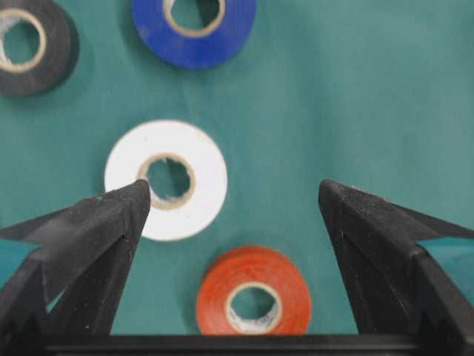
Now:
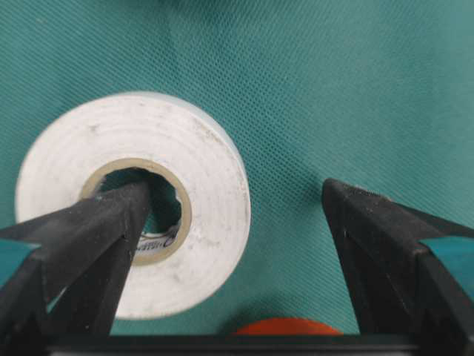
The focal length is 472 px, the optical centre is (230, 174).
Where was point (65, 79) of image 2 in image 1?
[128, 115]
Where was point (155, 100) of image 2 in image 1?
[177, 123]
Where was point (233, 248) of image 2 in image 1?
[218, 200]
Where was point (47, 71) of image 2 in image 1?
[119, 111]
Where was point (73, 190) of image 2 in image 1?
[134, 170]
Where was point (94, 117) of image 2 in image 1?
[146, 132]
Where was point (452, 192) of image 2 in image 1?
[339, 171]
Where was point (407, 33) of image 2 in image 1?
[307, 87]
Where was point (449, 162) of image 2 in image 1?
[336, 154]
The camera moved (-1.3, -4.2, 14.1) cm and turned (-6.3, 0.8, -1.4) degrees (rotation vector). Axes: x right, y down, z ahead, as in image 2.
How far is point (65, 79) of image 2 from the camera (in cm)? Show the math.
In image 1: (128, 115)
Lens distortion: small
Without the rotation = (128, 115) rotated by (6.3, -0.8, 1.4) degrees = (121, 58)
Parallax in x = 121 − 65 = 56 px
Pixels from centre = 121 − 230 = -109 px
Depth = (focal length × move right − pixels from centre × move ahead) / parallax = (472 × (-1.3) − (-109) × 14.1) / 56 = (-613.6 − (-1536.9)) / 56 = 923.3 / 56 = 16.5 cm
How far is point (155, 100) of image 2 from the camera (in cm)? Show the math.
In image 1: (177, 123)
Lens distortion: small
Without the rotation = (177, 123) rotated by (6.3, -0.8, 1.4) degrees = (171, 68)
Parallax in y = 68 − 100 = -32 px
Pixels from centre = 68 − 174 = -106 px
Depth = (focal length × move down − pixels from centre × move ahead) / parallax = (472 × (-4.2) − (-106) × 14.1) / (-32) = (-1982.4 − (-1494.6)) / (-32) = -487.8 / (-32) = 15.2 cm
